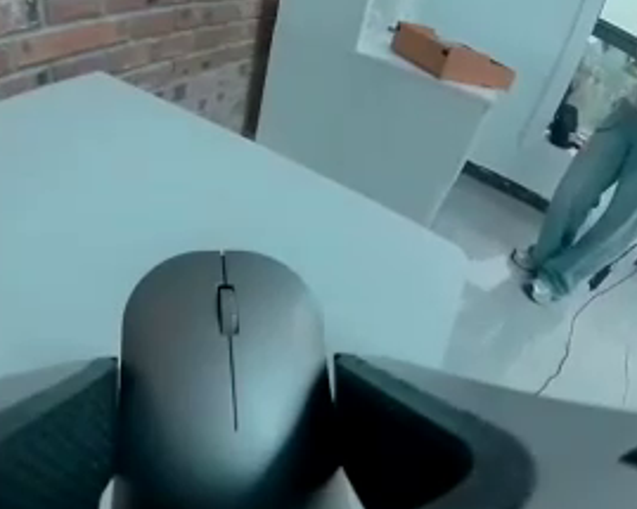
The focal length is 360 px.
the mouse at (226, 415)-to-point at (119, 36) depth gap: 42.1 centimetres
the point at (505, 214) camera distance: 201.4 centimetres
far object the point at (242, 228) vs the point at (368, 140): the point at (368, 140)
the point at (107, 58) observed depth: 50.3 centimetres
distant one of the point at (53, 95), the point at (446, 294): the point at (53, 95)
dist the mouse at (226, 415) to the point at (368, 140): 97.7 centimetres
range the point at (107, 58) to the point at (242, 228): 49.1 centimetres
